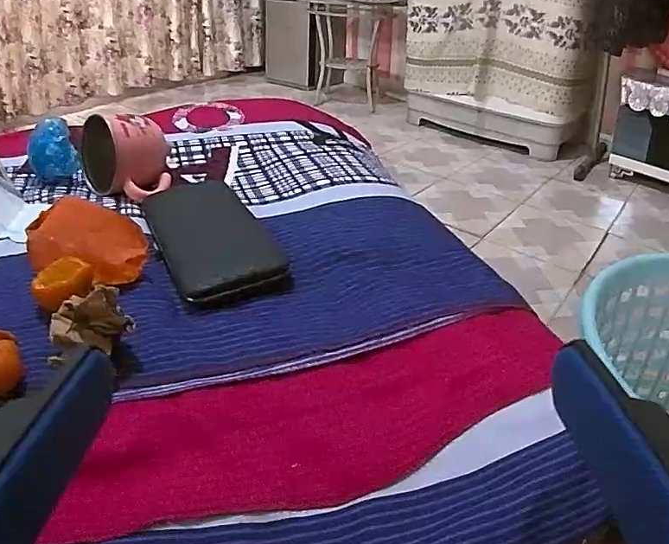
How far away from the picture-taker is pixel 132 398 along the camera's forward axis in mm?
272

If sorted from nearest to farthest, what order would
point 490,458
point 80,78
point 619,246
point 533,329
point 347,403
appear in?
point 490,458
point 347,403
point 533,329
point 619,246
point 80,78

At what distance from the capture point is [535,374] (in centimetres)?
29.6

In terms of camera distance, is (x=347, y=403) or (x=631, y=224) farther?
(x=631, y=224)

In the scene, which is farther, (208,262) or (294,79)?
(294,79)

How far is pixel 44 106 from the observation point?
7.450 ft

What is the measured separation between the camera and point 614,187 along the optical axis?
1794mm

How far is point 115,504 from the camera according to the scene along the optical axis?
217mm

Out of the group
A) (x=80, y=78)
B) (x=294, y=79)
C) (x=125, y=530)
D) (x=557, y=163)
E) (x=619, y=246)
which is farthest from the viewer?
(x=294, y=79)

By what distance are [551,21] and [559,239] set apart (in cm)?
87.8

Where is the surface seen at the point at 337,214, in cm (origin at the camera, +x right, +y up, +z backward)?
(0.3, 4.8, -44.5)

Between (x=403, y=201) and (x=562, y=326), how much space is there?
80.8 cm

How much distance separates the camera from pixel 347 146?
57.8 cm

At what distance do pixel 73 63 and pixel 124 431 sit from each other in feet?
8.564

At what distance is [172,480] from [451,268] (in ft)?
0.835

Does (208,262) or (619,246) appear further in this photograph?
(619,246)

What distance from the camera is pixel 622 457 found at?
0.260 ft

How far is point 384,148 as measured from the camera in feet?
6.716

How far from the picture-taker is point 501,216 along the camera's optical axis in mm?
1567

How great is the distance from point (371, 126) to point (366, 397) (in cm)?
212.9

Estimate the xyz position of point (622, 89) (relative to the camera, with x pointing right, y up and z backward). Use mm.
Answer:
(1094, 647, -1709)

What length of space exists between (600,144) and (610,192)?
374 mm

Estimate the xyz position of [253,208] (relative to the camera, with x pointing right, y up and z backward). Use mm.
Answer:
(-70, 55, -459)
